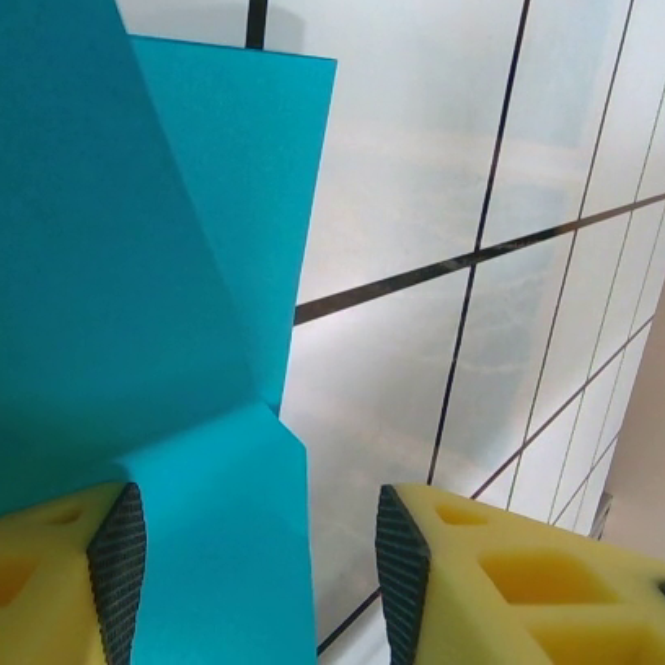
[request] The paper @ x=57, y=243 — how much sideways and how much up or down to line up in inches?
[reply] left: 0.9 in; up: 1.7 in
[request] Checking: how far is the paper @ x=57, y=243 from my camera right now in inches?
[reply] about 2.9 in
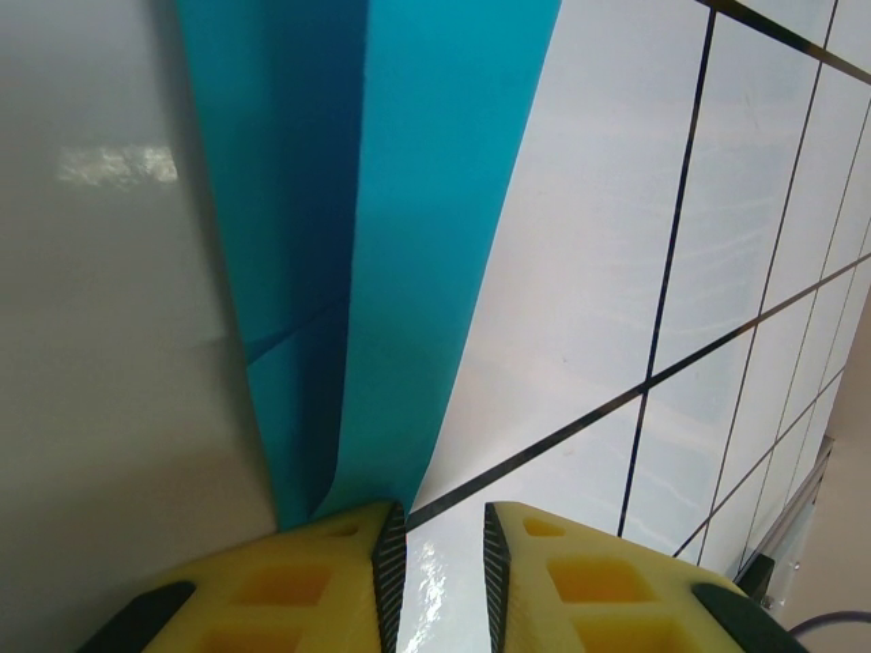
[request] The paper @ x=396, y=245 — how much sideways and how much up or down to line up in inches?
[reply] left: 0.2 in; up: 2.0 in
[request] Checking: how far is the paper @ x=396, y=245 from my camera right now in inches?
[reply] about 2.8 in
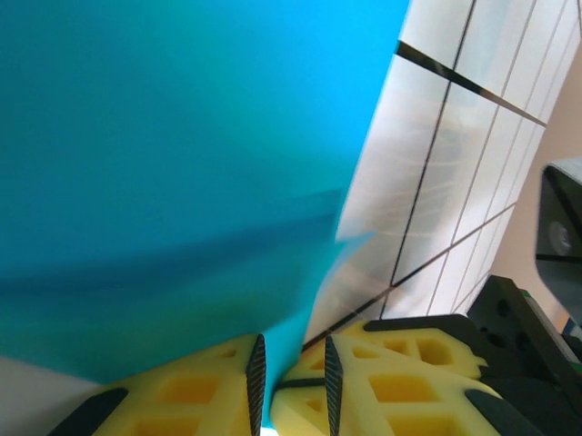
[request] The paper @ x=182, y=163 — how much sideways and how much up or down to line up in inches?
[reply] left: 0.8 in; up: 2.1 in
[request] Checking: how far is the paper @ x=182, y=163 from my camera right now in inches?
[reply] about 2.5 in
